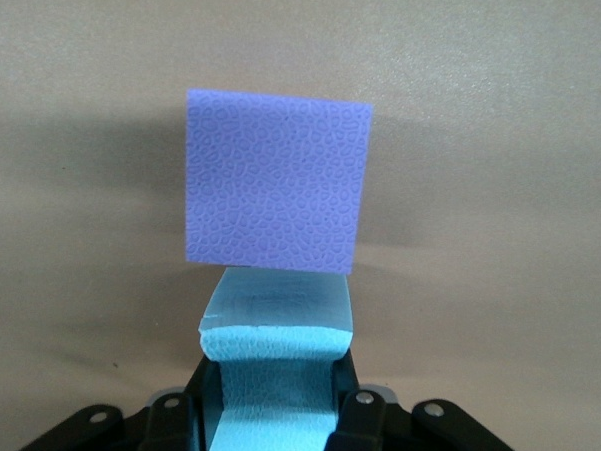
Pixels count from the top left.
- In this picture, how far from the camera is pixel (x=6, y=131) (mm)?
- It's about 184 mm away.
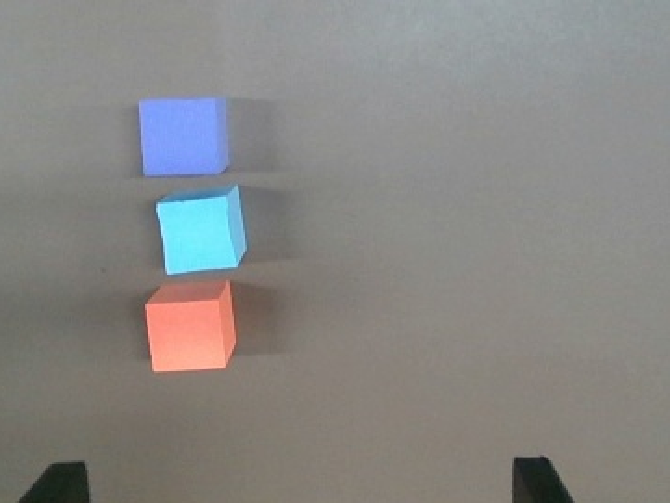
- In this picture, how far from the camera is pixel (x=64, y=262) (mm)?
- It's about 652 mm away.
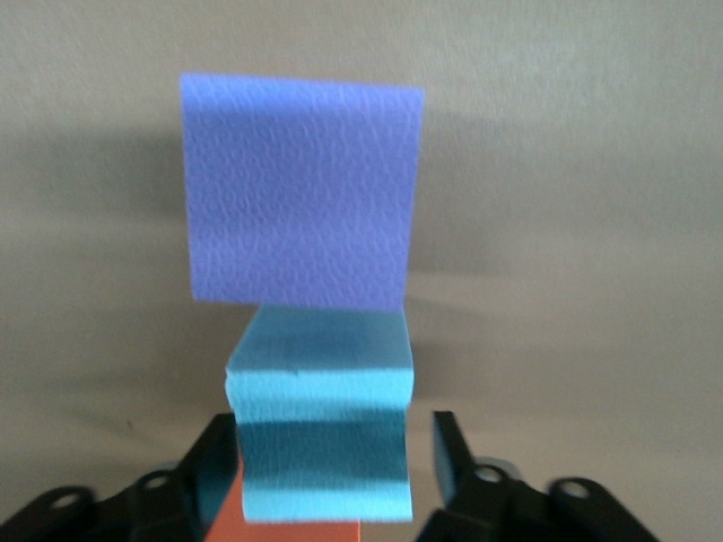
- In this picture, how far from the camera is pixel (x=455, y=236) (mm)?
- It's about 176 mm away.
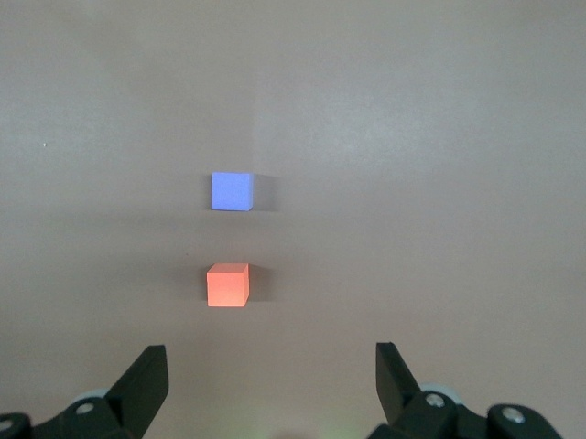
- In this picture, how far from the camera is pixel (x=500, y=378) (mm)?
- It's about 670 mm away.
